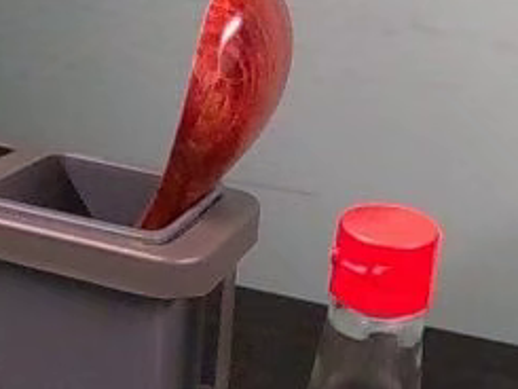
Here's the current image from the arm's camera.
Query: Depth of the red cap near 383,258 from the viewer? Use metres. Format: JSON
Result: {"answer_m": 0.220}
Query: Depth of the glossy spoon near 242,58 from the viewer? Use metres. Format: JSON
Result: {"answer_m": 0.216}
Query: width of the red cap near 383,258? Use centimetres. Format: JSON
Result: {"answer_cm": 2.8}
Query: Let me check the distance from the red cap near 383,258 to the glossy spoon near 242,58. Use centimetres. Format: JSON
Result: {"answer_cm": 6.4}
